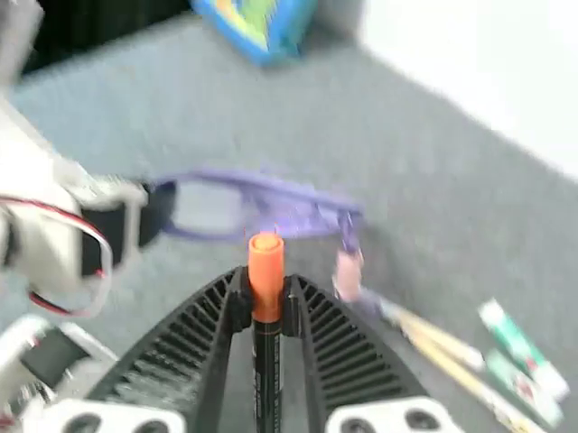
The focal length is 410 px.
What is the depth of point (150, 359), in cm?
8.8
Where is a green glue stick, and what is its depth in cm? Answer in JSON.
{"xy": [526, 355], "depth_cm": 33.9}
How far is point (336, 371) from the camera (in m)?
0.090
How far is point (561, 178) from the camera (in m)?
0.479
